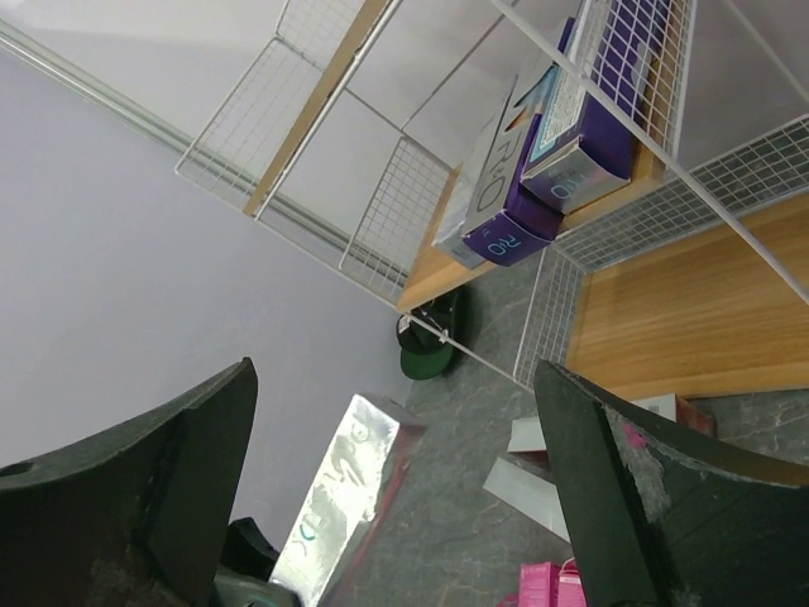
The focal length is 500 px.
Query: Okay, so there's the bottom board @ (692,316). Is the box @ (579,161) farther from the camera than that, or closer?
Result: Closer.
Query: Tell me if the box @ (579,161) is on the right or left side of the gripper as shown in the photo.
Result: Right.
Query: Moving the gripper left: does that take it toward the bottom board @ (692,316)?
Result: No.
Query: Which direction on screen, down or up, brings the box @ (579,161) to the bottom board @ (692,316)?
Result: Down.
